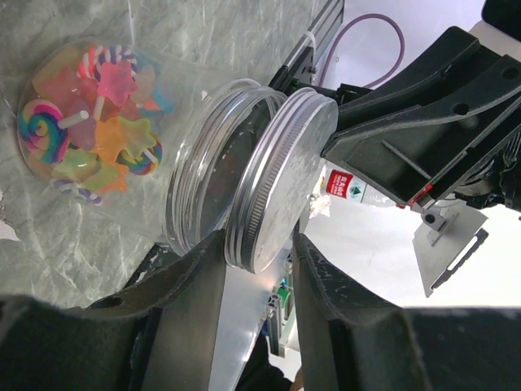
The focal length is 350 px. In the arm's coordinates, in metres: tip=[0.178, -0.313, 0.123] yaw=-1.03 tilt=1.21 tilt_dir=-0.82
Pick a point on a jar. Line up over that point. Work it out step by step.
Jar: pixel (173, 204)
Going straight down, the gripper lands at: (259, 238)
Error right in the image ≈ -0.013 m
Error up in the image ≈ 0.019 m
Image right, in the arm's axes = (cos(yaw), sin(yaw)) = (cos(-1.03), sin(-1.03)) = (0.515, -0.857)
Image up, in the arm's axes = (-sin(yaw), cos(yaw)) = (0.857, 0.515)
Move = error right × image right + error up × image up = -0.013 × (0.515, -0.857) + 0.019 × (0.857, 0.515) = (0.010, 0.021) m
Goal = tip + move = (0.178, -0.313) + (0.010, 0.021) = (0.188, -0.292) m
Distance to move = √(0.010² + 0.021²) = 0.023 m
Lined up before moving (within 0.02 m)? 0.023 ≥ 0.02, so no
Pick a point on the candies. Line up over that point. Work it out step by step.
Candies: pixel (92, 122)
Going straight down, the gripper lands at: (259, 238)
Error right in the image ≈ 0.000 m
Error up in the image ≈ 0.040 m
Image right, in the arm's axes = (cos(yaw), sin(yaw)) = (cos(-1.03), sin(-1.03)) = (0.515, -0.857)
Image up, in the arm's axes = (-sin(yaw), cos(yaw)) = (0.857, 0.515)
Move = error right × image right + error up × image up = 0.000 × (0.515, -0.857) + 0.040 × (0.857, 0.515) = (0.034, 0.021) m
Goal = tip + move = (0.178, -0.313) + (0.034, 0.021) = (0.212, -0.292) m
Distance to move = √(0.034² + 0.021²) = 0.040 m
Lined up before moving (within 0.02 m)? 0.040 ≥ 0.02, so no
